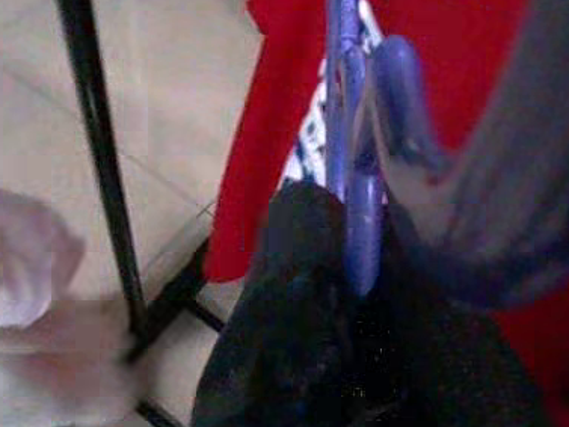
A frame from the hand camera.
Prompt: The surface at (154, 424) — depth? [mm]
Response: That's 805 mm.

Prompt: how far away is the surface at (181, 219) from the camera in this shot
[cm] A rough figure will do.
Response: Maybe 95 cm.

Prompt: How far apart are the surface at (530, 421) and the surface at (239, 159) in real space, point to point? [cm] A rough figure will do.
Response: Roughly 45 cm in a straight line.

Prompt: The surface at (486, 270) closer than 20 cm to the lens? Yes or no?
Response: yes

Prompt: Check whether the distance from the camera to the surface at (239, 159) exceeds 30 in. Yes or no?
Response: no

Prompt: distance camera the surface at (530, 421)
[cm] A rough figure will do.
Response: 6 cm, roughly.

